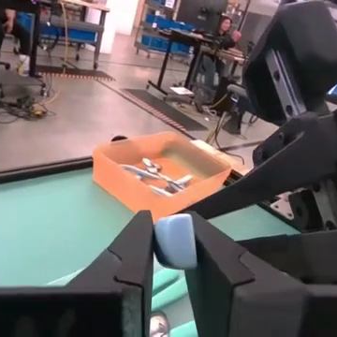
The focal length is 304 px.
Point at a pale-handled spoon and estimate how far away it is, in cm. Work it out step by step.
Pixel: (175, 239)
Opposite edges: (173, 215), (177, 268)
Apparent size = sqrt((177 - 173)^2 + (268 - 215)^2) = 53 px
True size ≈ 1.5 cm
Depth = focal length * true size / apparent size = 304 * 1.5 / 53 = 8.6 cm
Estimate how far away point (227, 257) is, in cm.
7.0
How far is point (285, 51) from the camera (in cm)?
16.4
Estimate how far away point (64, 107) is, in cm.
332.0
